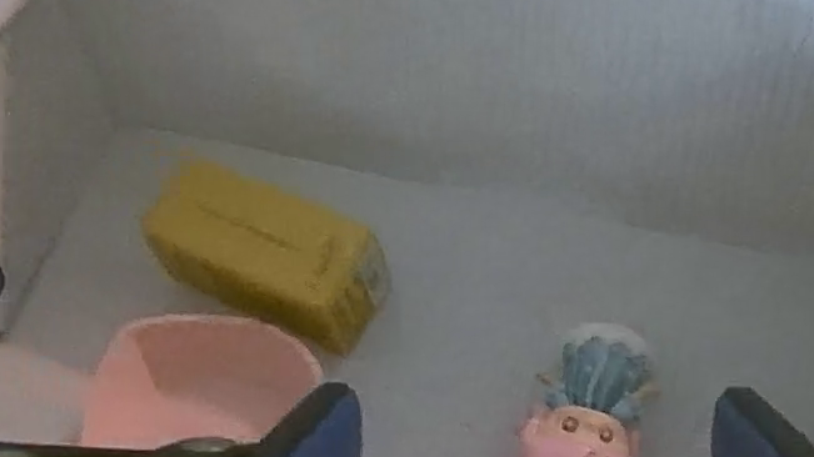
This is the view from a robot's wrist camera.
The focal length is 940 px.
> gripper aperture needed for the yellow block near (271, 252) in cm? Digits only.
3.8
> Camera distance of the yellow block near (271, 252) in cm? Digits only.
26.0
